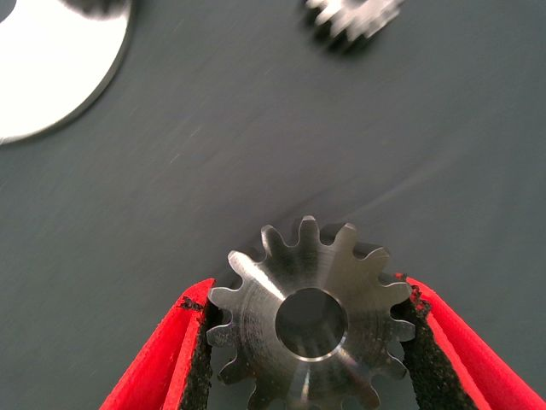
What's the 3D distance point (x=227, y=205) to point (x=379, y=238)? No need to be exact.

Roughly 0.08 m

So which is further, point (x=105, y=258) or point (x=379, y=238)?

Point (x=379, y=238)

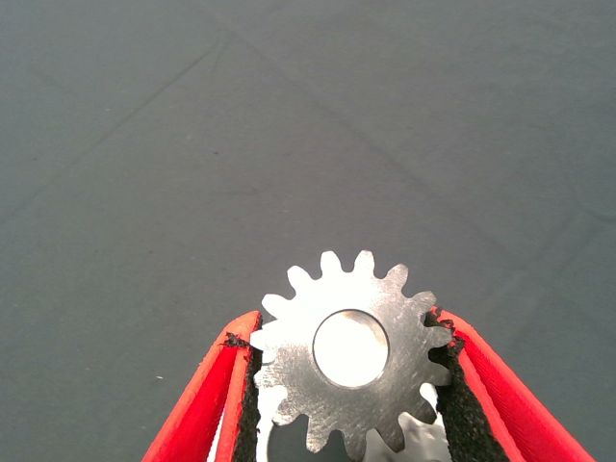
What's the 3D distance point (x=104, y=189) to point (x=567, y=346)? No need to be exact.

Roughly 0.30 m

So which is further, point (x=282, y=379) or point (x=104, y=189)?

Point (x=104, y=189)

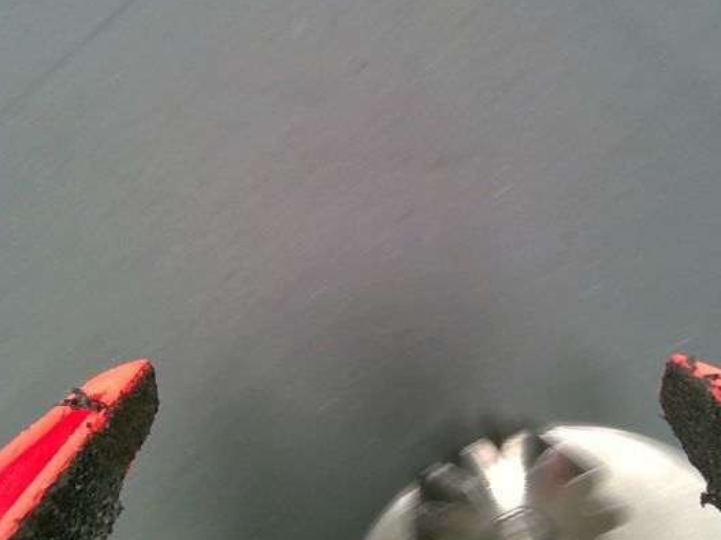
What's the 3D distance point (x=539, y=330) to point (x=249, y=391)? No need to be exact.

Roughly 0.09 m

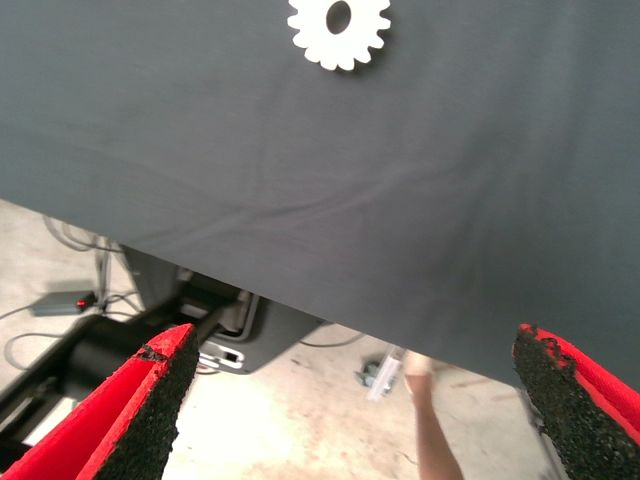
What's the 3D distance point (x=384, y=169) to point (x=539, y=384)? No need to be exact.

Roughly 0.16 m

